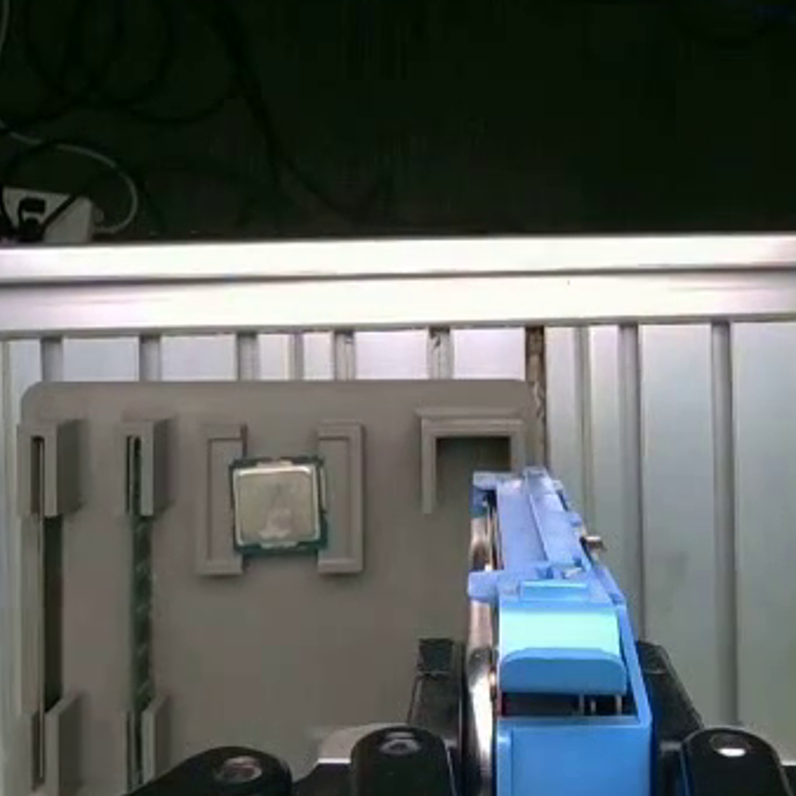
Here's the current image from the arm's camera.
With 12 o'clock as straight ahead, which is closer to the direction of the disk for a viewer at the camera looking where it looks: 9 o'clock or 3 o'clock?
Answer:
3 o'clock
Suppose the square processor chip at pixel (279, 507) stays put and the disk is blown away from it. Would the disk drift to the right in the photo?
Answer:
yes
